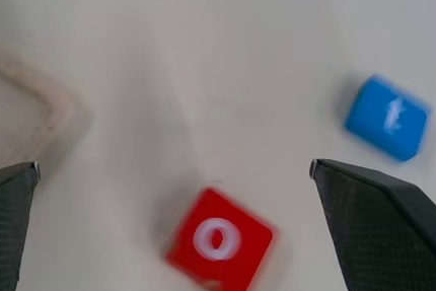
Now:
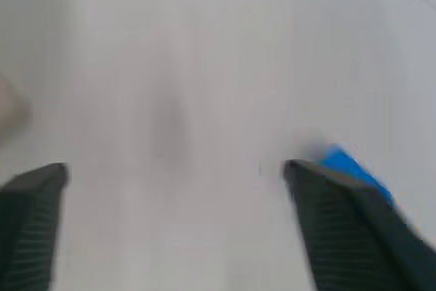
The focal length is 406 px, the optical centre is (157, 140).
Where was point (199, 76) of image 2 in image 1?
[227, 40]
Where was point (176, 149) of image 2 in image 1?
[220, 111]
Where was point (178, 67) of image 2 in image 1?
[207, 34]
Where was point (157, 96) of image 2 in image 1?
[192, 63]
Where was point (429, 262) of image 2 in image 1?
on the gripper
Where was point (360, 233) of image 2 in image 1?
on the gripper
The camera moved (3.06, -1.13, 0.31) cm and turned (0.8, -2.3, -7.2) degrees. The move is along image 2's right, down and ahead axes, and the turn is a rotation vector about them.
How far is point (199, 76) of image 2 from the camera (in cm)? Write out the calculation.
Match in image 1: (227, 40)
Lens distortion: small
Without the rotation = (227, 40) rotated by (-0.8, 2.3, 7.2) degrees = (255, 56)
Parallax in x = 255 - 199 = 56 px
Pixels from centre = 255 - 157 = 98 px
Depth = (focal length · move right - pixels from centre · move ahead) / parallax = (406 · 3.06 - 98 · 0.31) / 56 = (1242.36 - 30.38) / 56 = 1211.98 / 56 = 21.6 cm
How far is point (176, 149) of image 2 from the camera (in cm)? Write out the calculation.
Match in image 1: (220, 111)
Lens distortion: small
Without the rotation = (220, 111) rotated by (-0.8, 2.3, 7.2) degrees = (240, 126)
Parallax in x = 240 - 176 = 64 px
Pixels from centre = 240 - 157 = 83 px
Depth = (focal length · move right - pixels from centre · move ahead) / parallax = (406 · 3.06 - 83 · 0.31) / 64 = (1242.36 - 25.73) / 64 = 1216.63 / 64 = 19.0 cm
